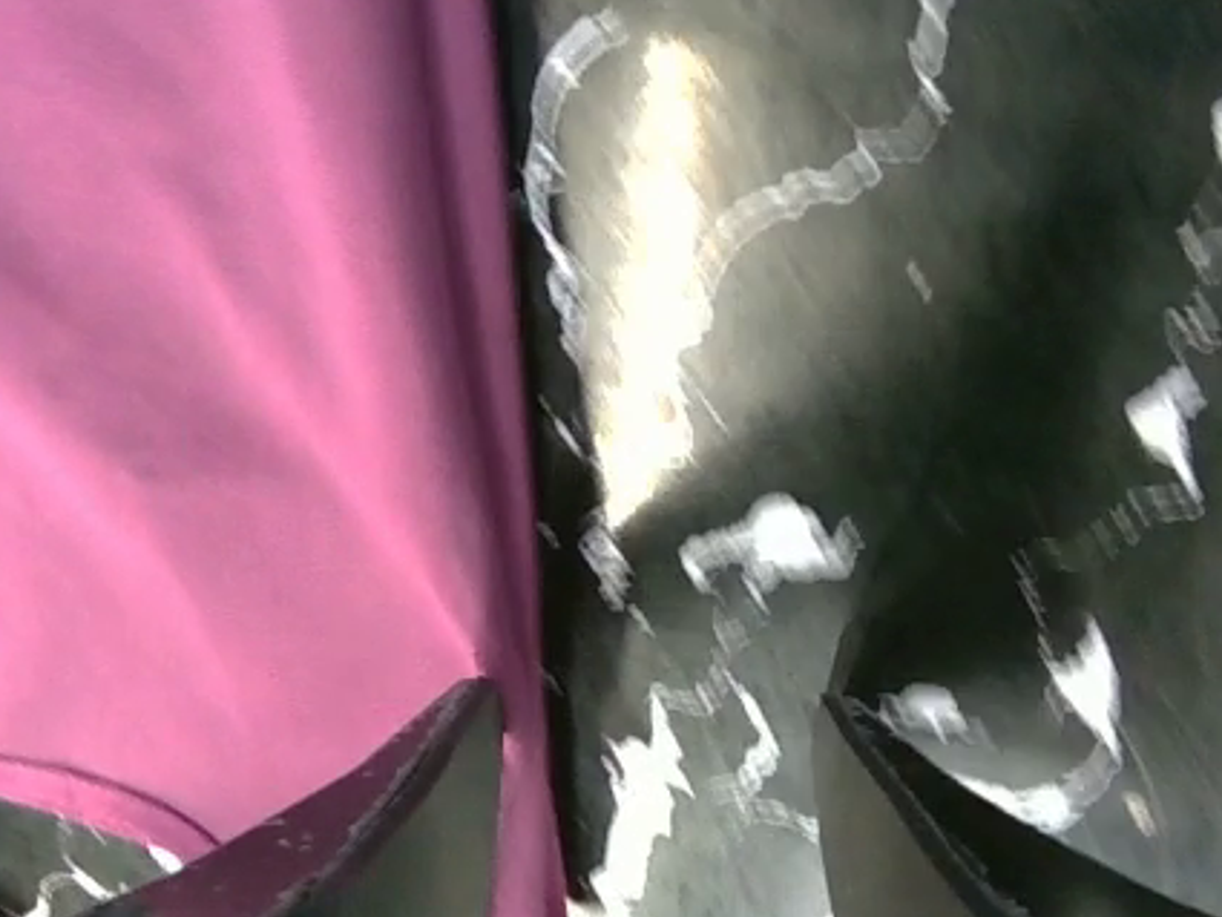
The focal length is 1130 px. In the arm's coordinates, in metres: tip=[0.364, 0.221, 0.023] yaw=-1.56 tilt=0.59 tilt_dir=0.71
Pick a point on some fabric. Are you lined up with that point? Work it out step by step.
Fabric: pixel (133, 495)
Where the gripper would land: (685, 670)
Gap right in the image ≈ -0.093 m
Gap up in the image ≈ 0.016 m
Image right, in the arm's axes = (cos(yaw), sin(yaw)) = (cos(-1.56), sin(-1.56)) = (0.011, -1.000)
Image up, in the arm's axes = (-sin(yaw), cos(yaw)) = (1.000, 0.011)
Move = gap right * image right + gap up * image up = -0.093 * (0.011, -1.000) + 0.016 * (1.000, 0.011) = (0.015, 0.093) m
Target = tip + move = (0.364, 0.221) + (0.015, 0.093) = (0.379, 0.314) m
Length of the move = sqrt(0.015^2 + 0.093^2) = 0.094 m
Lined up (within 0.02 m)? 0.094 >= 0.02, so no
